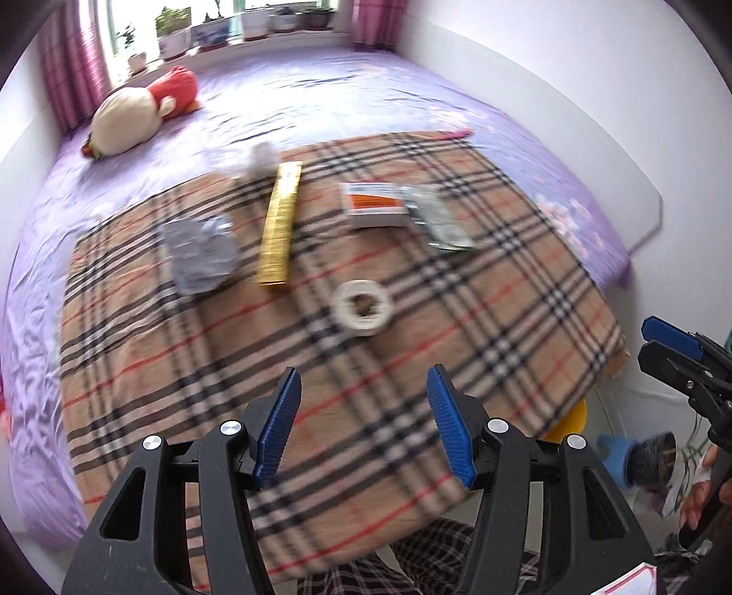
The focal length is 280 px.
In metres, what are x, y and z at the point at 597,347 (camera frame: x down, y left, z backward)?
(0.048, -0.244, -0.216)

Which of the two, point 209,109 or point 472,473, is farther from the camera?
point 209,109

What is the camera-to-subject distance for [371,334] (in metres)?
0.196

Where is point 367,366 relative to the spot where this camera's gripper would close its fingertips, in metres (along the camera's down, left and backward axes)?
(0.010, -0.002, -0.057)

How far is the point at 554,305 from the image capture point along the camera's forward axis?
0.767 ft

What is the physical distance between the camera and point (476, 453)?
0.068 m

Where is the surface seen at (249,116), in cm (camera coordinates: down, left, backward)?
(-66.0, 41.0, -78.4)

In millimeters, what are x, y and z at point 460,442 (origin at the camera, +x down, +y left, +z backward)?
(43, -29, -74)

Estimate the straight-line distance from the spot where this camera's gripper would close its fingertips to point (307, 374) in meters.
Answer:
0.064

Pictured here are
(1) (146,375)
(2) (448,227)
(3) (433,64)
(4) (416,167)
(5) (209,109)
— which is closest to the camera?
(1) (146,375)

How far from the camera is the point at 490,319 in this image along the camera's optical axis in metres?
0.217

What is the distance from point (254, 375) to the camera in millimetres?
175

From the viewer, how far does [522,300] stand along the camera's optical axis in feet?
0.757

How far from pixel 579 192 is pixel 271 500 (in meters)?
1.242

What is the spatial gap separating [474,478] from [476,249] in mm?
228

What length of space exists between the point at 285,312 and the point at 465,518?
0.992 metres

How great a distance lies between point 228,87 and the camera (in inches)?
35.87

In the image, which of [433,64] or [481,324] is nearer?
[481,324]

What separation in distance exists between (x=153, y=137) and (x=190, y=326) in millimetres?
1055

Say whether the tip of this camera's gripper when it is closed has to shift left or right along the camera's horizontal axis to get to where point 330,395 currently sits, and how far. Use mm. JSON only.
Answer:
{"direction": "left", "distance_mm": 22}

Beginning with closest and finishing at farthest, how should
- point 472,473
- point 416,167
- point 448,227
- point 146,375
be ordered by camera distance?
point 472,473
point 146,375
point 448,227
point 416,167

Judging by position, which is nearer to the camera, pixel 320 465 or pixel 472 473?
pixel 472 473

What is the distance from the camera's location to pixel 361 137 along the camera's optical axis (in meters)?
0.332

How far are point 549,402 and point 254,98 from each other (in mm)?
1283

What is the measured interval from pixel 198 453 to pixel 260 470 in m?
0.018

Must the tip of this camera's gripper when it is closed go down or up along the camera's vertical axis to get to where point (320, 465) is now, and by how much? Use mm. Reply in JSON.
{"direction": "down", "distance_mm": 68}

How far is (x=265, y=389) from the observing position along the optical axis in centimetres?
17.2
